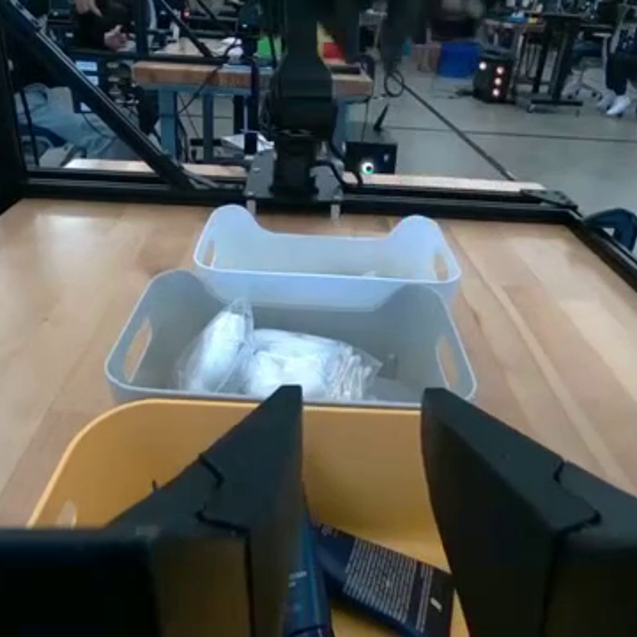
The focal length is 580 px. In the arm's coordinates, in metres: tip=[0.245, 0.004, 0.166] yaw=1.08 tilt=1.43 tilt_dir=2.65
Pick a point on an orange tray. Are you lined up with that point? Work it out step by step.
Orange tray: at (137, 445)
Spot straight below the gripper: below the picture
Offset right in the picture: about -0.091 m
Offset up in the picture: about 0.123 m
Picture right, in the arm's axes = (cos(yaw), sin(yaw)) = (cos(1.08), sin(1.08)) = (0.471, 0.882)
Picture up, in the arm's axes = (-sin(yaw), cos(yaw)) = (-0.882, 0.471)
Move = offset right * picture right + offset up * picture up = -0.091 * (0.471, 0.882) + 0.123 * (-0.882, 0.471) = (-0.151, -0.022) m
New position = tip + move = (0.245, 0.004) + (-0.151, -0.022) = (0.094, -0.018) m
Length of the move = sqrt((-0.151)^2 + (-0.022)^2) = 0.153 m
Lined up (within 0.02 m)? 0.153 >= 0.02, so no
